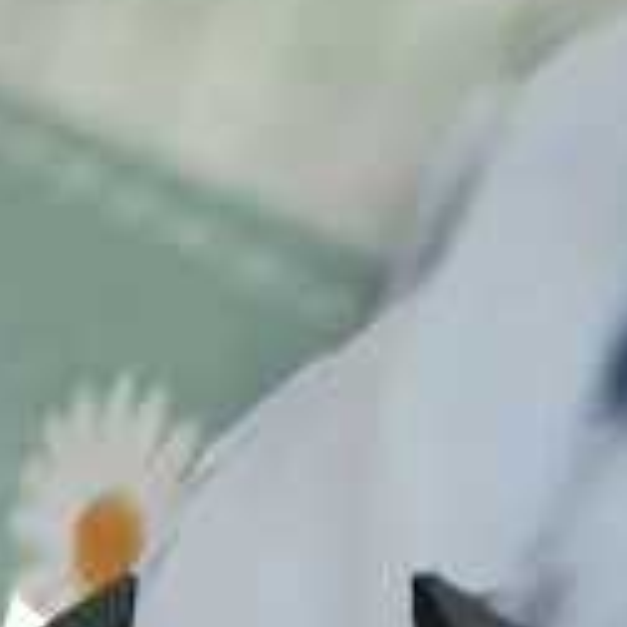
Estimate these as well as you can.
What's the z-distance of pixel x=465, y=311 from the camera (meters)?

0.313 m

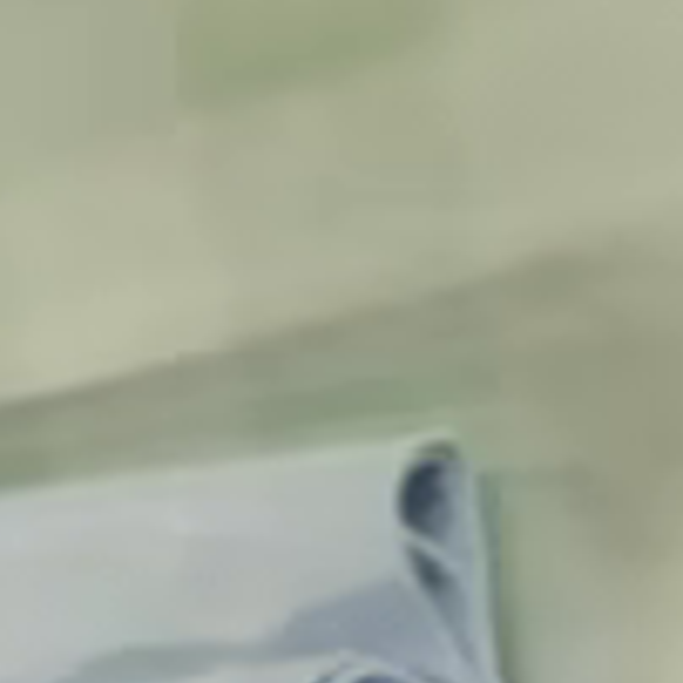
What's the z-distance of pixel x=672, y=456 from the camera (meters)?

0.197 m

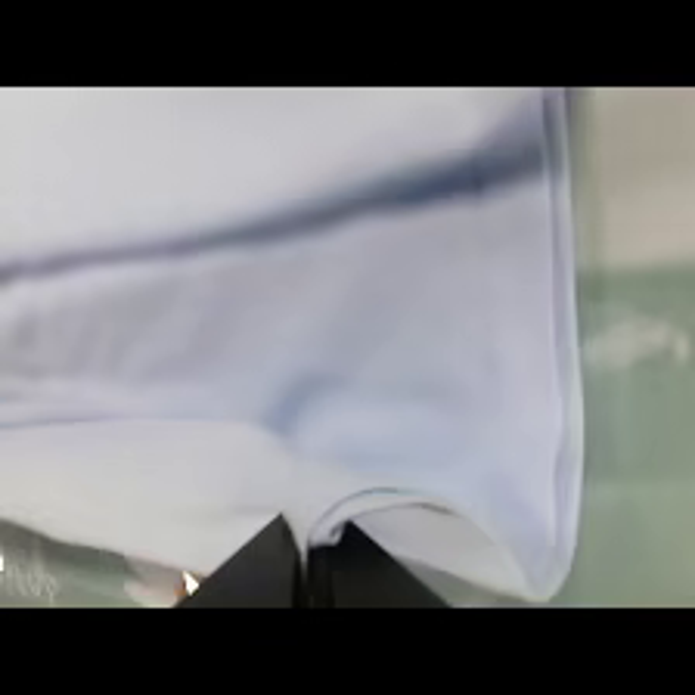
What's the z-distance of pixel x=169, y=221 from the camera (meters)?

0.266 m

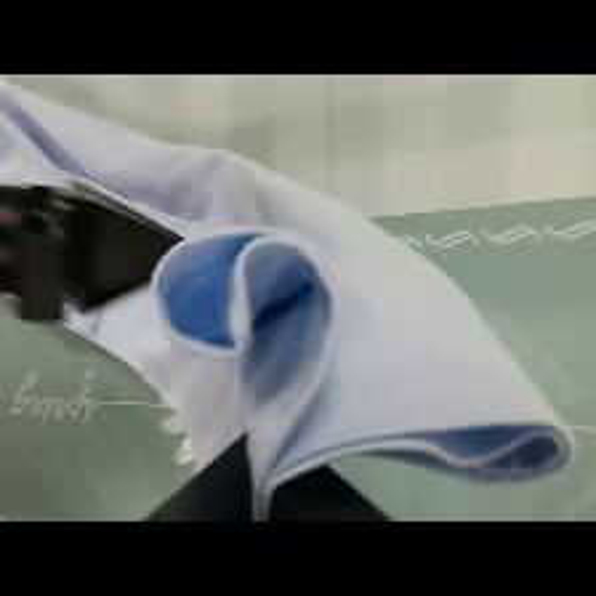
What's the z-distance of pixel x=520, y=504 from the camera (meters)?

0.366 m

